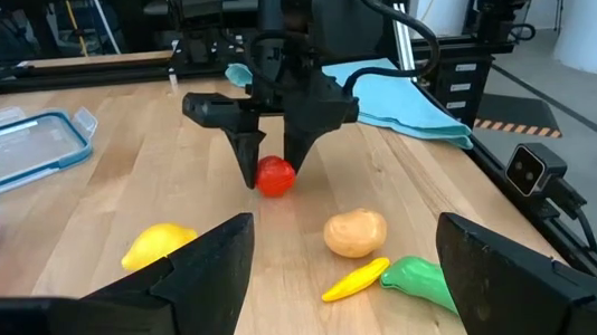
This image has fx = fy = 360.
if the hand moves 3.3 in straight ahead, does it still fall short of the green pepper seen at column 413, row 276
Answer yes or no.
Yes.

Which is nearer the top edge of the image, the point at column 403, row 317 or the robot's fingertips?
The robot's fingertips.

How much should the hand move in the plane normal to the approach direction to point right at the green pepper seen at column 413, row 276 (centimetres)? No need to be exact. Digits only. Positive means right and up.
7, -12

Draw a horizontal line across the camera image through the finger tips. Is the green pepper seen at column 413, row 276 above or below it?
Below.

